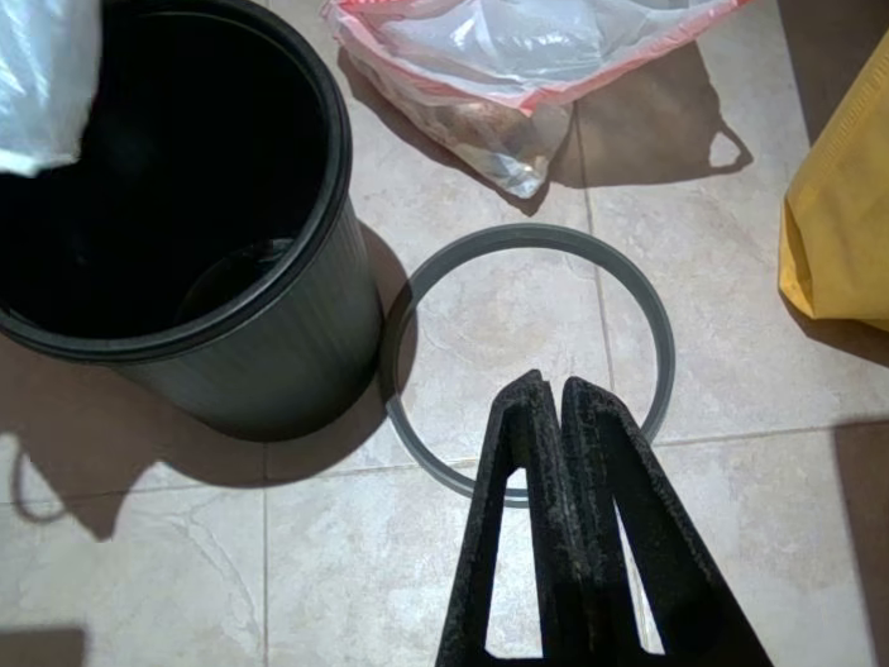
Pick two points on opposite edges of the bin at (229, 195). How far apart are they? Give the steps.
Real size ≈ 22.0 cm
Opposite edges: (81, 362), (334, 79)
Size in the image = √((334 - 81)² + (362 - 79)²) = 380 px
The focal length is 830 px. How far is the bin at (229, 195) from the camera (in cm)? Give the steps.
Distance from the camera = focal length · real size / size in the image = 830 · 22.0 / 380 = 48.1 cm
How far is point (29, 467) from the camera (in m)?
0.71
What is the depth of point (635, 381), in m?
0.70
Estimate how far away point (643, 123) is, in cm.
76.6
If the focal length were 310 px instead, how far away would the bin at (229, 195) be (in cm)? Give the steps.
Distance from the camera = focal length · real size / size in the image = 310 · 22.0 / 380 = 17.9 cm
